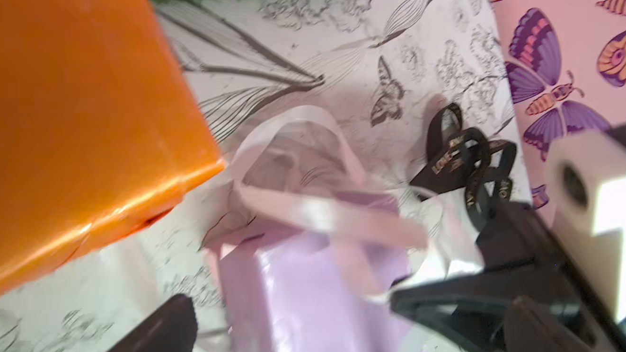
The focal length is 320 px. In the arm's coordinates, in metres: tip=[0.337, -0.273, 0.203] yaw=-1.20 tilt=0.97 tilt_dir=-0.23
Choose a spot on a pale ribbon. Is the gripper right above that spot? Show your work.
Pale ribbon: at (306, 209)
Spot straight below the gripper: (188, 264)
Offset right in the picture ~ 0.044 m
Offset up in the picture ~ 0.036 m
Picture right, in the arm's axes = (cos(yaw), sin(yaw)) = (cos(-1.20), sin(-1.20)) = (0.362, -0.932)
Picture up, in the arm's axes = (-sin(yaw), cos(yaw)) = (0.932, 0.362)
Move = offset right * picture right + offset up * picture up = 0.044 * (0.362, -0.932) + 0.036 * (0.932, 0.362) = (0.049, -0.028) m
Goal = tip + move = (0.337, -0.273) + (0.049, -0.028) = (0.386, -0.301) m
Length of the move = sqrt(0.049**2 + (-0.028)**2) = 0.056 m
Lined up (within 0.02 m)? 0.056 >= 0.02, so no
